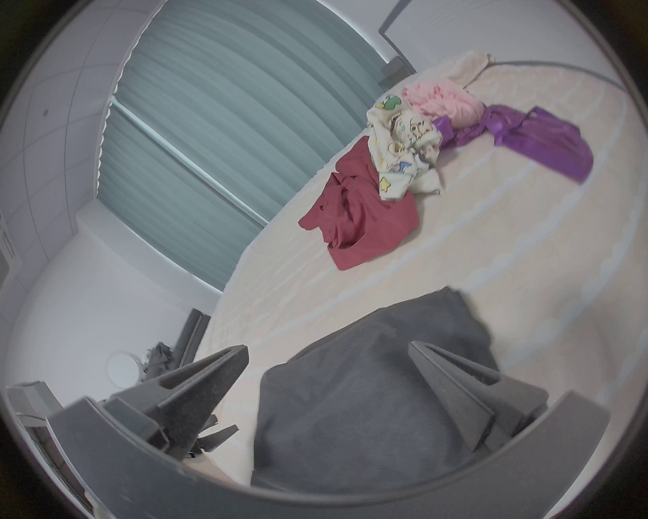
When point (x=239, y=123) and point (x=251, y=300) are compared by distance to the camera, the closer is point (x=251, y=300).
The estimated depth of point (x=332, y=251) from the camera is 0.282 m.
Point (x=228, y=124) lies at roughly 1.124 m from the camera.
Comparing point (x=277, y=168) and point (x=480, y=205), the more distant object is point (x=277, y=168).
